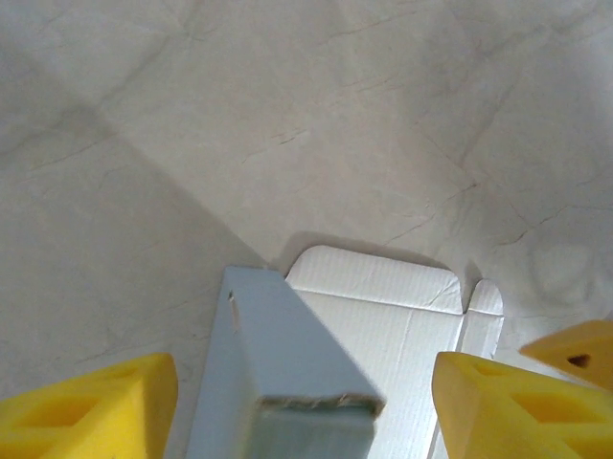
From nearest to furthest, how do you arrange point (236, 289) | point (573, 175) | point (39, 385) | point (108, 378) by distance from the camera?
point (108, 378)
point (236, 289)
point (39, 385)
point (573, 175)

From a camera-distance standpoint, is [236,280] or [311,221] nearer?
[236,280]

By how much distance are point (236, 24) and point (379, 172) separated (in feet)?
0.365

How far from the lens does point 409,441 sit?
252 millimetres

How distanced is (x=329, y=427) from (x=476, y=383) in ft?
0.106

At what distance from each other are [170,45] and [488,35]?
0.188 meters

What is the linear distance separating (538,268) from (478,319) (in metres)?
0.060

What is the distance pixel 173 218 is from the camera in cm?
19.3

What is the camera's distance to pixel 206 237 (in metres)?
0.199

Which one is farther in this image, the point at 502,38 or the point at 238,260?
the point at 502,38

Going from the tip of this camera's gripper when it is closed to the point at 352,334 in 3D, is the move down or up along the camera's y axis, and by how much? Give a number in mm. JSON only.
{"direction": "down", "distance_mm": 28}

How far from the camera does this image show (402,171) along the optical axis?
22.6cm

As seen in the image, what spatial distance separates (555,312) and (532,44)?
0.617ft

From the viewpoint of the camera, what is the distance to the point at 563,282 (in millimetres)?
273

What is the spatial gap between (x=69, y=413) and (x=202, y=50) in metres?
0.171

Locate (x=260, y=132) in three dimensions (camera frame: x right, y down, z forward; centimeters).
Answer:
(-2.2, -5.2, 20.0)

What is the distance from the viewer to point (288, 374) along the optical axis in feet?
0.297

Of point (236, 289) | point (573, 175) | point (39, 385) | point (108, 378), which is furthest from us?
point (573, 175)

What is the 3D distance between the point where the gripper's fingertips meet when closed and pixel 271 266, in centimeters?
12.0

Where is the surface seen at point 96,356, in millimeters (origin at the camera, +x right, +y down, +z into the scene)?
(-105, 64, 191)

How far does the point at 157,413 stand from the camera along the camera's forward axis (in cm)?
8.2

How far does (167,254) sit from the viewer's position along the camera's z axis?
195 mm

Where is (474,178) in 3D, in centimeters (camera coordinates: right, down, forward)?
(11.2, -3.4, 24.1)

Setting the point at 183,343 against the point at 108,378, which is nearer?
the point at 108,378

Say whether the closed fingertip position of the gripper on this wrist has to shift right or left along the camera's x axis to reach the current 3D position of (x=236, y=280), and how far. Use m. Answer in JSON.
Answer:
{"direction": "left", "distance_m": 0.031}

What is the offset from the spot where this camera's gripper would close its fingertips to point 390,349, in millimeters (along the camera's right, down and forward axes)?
(56, 40, 146)

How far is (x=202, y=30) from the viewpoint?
18.6cm
